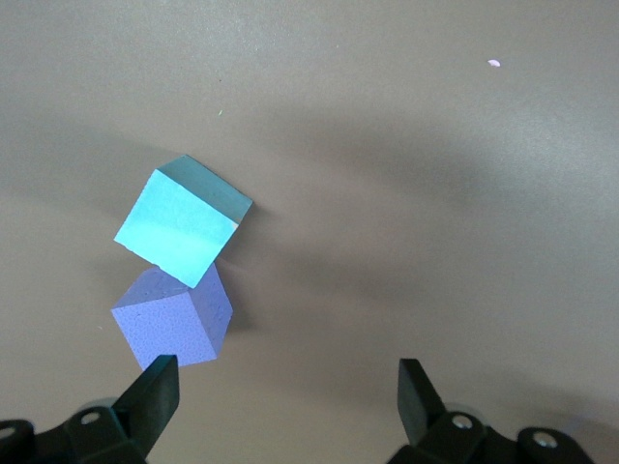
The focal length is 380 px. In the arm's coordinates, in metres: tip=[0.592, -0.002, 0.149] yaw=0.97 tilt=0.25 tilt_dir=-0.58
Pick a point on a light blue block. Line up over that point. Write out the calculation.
Light blue block: at (188, 212)
Where the gripper would land: (298, 248)
Gap right in the picture ~ -0.067 m
Gap up in the picture ~ 0.050 m
Picture right, in the arm's axes = (cos(yaw), sin(yaw)) = (cos(0.97), sin(0.97)) = (0.565, 0.825)
Picture up, in the arm's axes = (-sin(yaw), cos(yaw)) = (-0.825, 0.565)
Move = gap right * picture right + gap up * picture up = -0.067 * (0.565, 0.825) + 0.050 * (-0.825, 0.565) = (-0.079, -0.027) m
Target = tip + move = (0.592, -0.002) + (-0.079, -0.027) = (0.513, -0.029) m
Length of the move = sqrt((-0.079)**2 + (-0.027)**2) = 0.083 m
Lined up already (within 0.02 m)? 0.083 >= 0.02, so no
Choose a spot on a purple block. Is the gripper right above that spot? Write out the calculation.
Purple block: at (164, 316)
Where the gripper would land: (298, 248)
Gap right in the picture ~ -0.093 m
Gap up in the picture ~ -0.026 m
Picture right, in the arm's axes = (cos(yaw), sin(yaw)) = (cos(0.97), sin(0.97)) = (0.565, 0.825)
Picture up, in the arm's axes = (-sin(yaw), cos(yaw)) = (-0.825, 0.565)
Move = gap right * picture right + gap up * picture up = -0.093 * (0.565, 0.825) + (-0.026) * (-0.825, 0.565) = (-0.031, -0.091) m
Target = tip + move = (0.592, -0.002) + (-0.031, -0.091) = (0.561, -0.093) m
Length of the move = sqrt((-0.031)**2 + (-0.091)**2) = 0.096 m
Lined up (within 0.02 m)? 0.096 >= 0.02, so no
